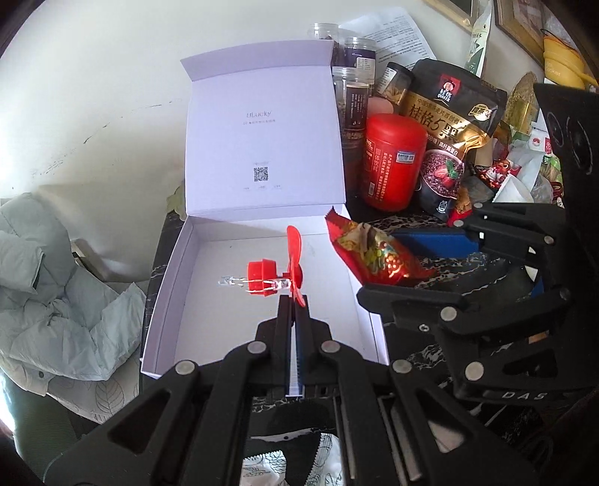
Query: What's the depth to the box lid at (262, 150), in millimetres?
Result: 295 mm
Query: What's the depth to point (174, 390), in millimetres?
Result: 52 mm
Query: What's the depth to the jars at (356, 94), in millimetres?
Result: 283 mm
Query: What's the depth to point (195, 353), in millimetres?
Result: 221 mm
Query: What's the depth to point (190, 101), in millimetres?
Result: 288 mm
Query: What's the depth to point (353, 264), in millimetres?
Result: 109 mm
